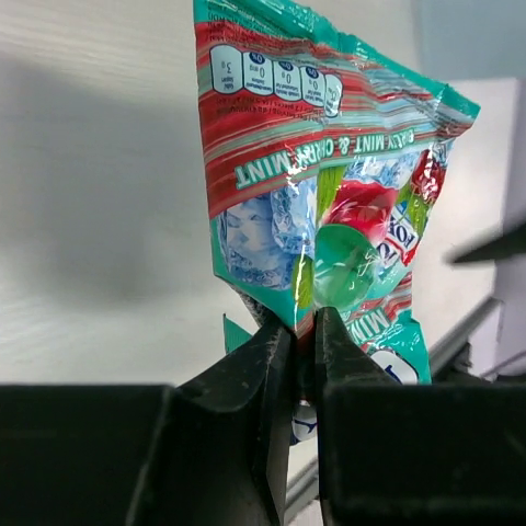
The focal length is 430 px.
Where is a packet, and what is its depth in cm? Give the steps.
Pixel: (328, 139)
Edges: (288, 325), (340, 32)
Size in pixels = sqrt((340 - 288)^2 + (325 - 32)^2) = 298 px
Actual size ≈ 9.0 cm
Depth = focal length * actual size / size in pixels = 430 * 9.0 / 298 = 13.0 cm
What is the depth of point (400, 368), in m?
0.19
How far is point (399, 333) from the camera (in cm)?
19.8
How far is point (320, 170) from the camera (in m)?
0.13
